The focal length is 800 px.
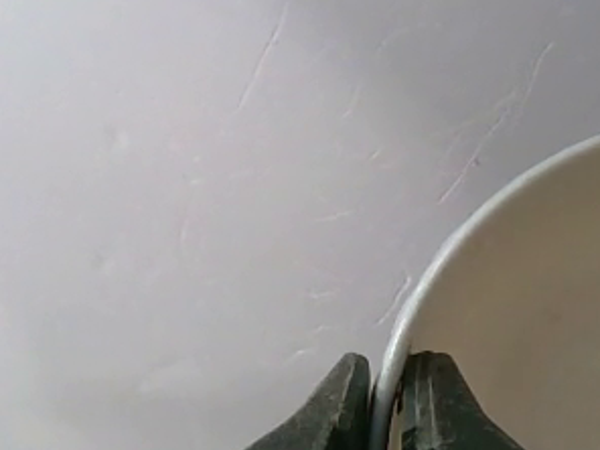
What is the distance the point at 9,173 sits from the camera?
28.77 inches

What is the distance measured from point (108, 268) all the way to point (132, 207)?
6.2 cm

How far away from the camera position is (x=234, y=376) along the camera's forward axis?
2.495ft

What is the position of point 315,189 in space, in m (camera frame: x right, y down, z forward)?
(0.015, -0.030, 0.703)

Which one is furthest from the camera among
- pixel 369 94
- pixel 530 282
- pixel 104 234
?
pixel 104 234

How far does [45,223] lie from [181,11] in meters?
0.221

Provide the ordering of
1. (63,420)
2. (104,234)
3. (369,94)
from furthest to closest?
(63,420) > (104,234) > (369,94)

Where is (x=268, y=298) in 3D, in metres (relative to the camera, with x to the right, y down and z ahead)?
(-0.027, 0.068, 0.736)

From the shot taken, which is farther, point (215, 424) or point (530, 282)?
point (215, 424)

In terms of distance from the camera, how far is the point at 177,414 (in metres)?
0.777

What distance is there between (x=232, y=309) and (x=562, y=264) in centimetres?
60.1

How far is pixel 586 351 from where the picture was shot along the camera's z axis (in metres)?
0.162

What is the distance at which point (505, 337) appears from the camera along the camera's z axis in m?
0.159

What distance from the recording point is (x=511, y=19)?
64.6cm

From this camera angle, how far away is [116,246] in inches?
29.04

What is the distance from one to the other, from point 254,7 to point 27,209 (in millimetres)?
265

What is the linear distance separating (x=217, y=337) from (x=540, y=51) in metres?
0.382

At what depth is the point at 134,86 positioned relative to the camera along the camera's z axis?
698mm

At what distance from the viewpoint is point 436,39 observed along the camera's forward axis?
658 mm

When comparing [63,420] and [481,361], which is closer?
[481,361]

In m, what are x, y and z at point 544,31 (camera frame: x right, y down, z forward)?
(0.201, -0.160, 0.645)

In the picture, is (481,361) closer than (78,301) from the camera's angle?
Yes

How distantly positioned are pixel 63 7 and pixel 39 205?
6.65 inches
